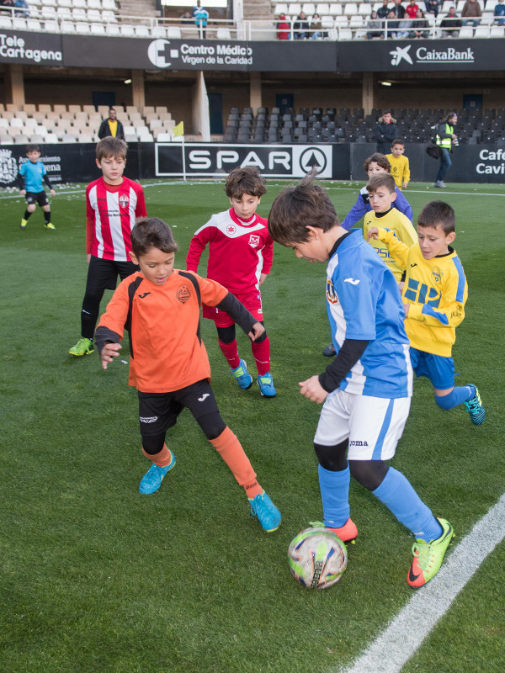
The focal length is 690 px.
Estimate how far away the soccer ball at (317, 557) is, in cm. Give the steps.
Edge pixels: (319, 526), (319, 589)
Real span ≈ 29.2 cm
Span in the image = 589 - 526 = 63 px
Distance from the camera = focal length × real span / span in the image = 690 × 29.2 / 63 = 319.8 cm
